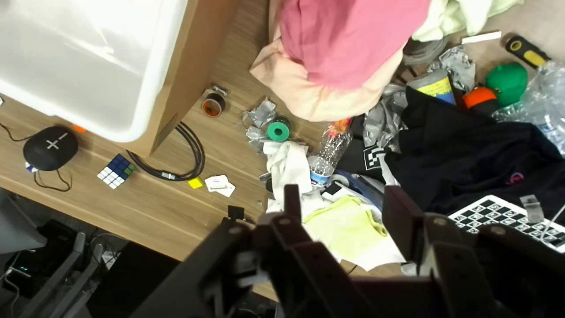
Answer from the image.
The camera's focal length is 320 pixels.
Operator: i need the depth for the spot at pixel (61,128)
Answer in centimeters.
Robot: 83 centimeters
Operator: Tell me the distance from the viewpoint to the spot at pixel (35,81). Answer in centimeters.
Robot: 34 centimeters
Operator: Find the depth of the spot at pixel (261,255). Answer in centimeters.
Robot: 12 centimeters
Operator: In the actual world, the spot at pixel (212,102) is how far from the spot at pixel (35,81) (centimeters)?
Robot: 37 centimeters
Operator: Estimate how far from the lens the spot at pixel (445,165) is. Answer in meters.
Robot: 0.55 meters
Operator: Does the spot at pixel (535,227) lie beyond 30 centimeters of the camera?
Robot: Yes
